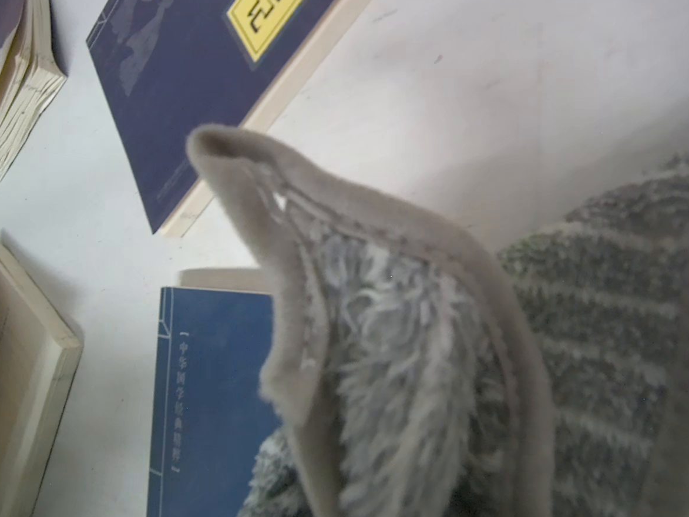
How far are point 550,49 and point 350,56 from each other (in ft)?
0.205

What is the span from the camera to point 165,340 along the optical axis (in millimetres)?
170

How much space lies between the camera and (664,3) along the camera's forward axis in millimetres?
84

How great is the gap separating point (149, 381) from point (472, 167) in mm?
154

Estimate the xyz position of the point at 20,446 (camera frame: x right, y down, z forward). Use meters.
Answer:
(-0.166, 0.090, 0.218)

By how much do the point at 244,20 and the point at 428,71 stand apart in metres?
0.078

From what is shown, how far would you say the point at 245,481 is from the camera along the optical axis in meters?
0.142

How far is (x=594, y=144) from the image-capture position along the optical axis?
3.58 inches

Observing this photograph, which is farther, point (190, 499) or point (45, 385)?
point (45, 385)

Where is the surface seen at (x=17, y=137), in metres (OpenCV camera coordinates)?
(-0.201, -0.070, 0.254)

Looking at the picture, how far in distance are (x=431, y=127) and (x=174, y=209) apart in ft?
0.352

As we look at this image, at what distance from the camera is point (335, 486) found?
6.4cm

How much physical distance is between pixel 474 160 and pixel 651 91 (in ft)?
0.136

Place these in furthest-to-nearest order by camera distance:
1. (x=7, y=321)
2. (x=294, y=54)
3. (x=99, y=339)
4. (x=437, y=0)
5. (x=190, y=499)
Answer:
(x=7, y=321), (x=99, y=339), (x=190, y=499), (x=294, y=54), (x=437, y=0)

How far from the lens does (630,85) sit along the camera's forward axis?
0.087 meters

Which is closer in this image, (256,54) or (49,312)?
(256,54)

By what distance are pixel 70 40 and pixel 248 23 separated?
0.150m

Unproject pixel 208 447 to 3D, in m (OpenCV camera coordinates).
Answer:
(-0.050, 0.065, 0.153)

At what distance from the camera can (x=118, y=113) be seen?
0.186 meters

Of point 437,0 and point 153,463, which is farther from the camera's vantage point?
point 153,463

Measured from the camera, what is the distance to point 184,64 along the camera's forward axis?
0.164m

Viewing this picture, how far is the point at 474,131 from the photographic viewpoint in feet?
0.348

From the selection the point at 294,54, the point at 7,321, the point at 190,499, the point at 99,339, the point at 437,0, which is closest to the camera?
the point at 437,0
